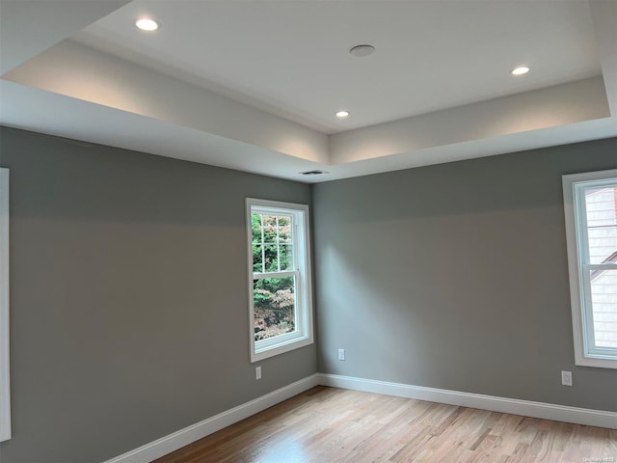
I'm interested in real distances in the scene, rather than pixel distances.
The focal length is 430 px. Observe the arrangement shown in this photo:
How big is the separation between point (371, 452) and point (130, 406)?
180cm

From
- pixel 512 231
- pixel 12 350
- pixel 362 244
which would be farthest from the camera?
pixel 362 244

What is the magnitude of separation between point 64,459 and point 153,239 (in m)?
1.56

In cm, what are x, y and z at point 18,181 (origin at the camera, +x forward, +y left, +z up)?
(262, 176, 30)

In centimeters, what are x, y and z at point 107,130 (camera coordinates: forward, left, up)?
(277, 129, 65)

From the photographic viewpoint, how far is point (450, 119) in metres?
3.58

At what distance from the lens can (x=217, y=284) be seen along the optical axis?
389 centimetres

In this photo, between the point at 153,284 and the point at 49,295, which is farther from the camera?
the point at 153,284

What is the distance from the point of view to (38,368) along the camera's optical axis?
264 cm

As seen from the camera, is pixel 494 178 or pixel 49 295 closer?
pixel 49 295

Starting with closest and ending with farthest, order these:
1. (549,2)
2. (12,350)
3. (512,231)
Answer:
(549,2)
(12,350)
(512,231)

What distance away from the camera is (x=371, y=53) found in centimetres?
251

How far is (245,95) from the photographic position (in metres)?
3.14

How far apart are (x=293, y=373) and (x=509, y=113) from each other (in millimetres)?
3277

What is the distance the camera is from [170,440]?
3344 mm

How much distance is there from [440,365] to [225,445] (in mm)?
2150

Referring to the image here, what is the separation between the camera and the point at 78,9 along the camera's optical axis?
4.82 feet

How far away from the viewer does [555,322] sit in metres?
3.69

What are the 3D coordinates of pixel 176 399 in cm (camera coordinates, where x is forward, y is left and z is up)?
(344, 105, -134)

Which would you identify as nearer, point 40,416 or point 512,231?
point 40,416

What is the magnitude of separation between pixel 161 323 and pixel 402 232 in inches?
99.2

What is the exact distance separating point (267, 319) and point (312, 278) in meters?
0.83

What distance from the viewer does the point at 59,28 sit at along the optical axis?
5.20 ft
